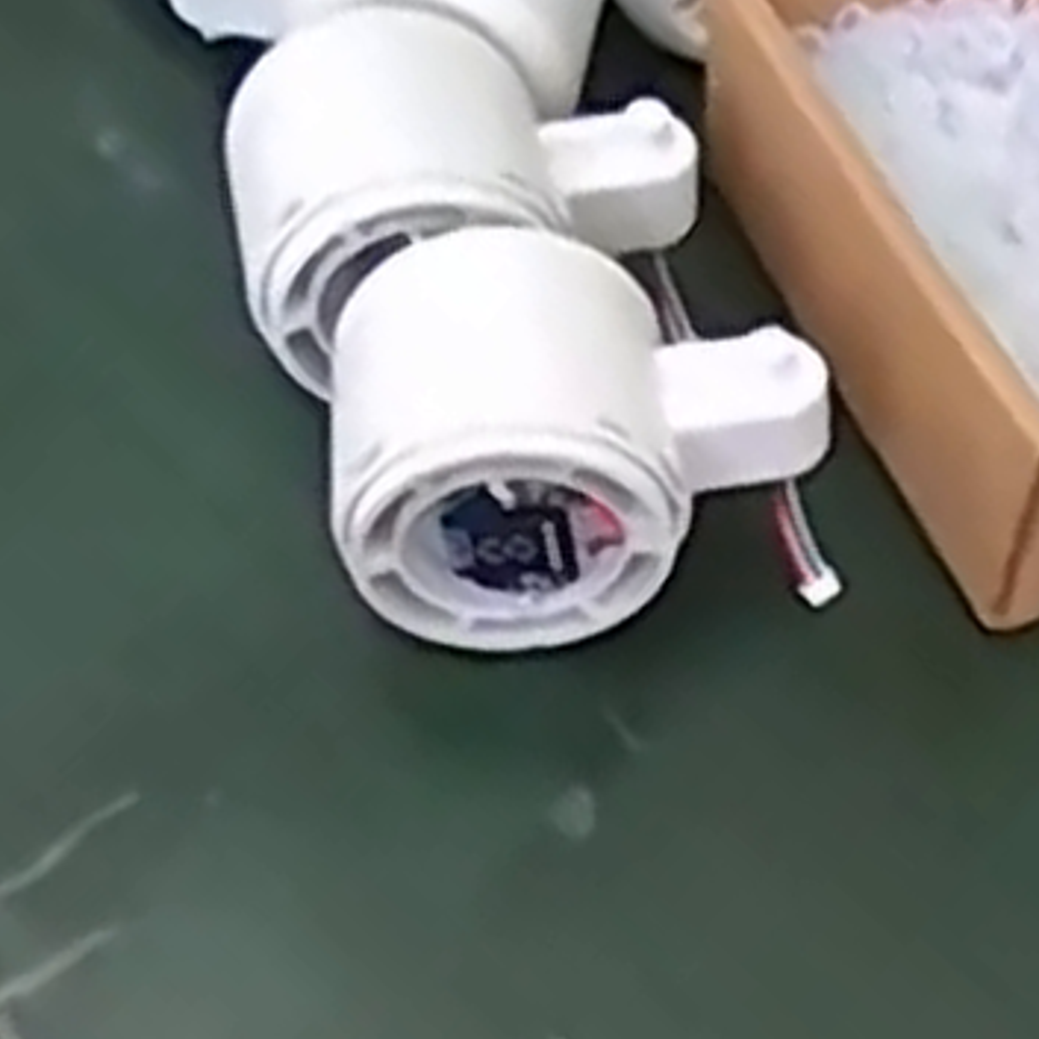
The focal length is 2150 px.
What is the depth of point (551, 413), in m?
0.35
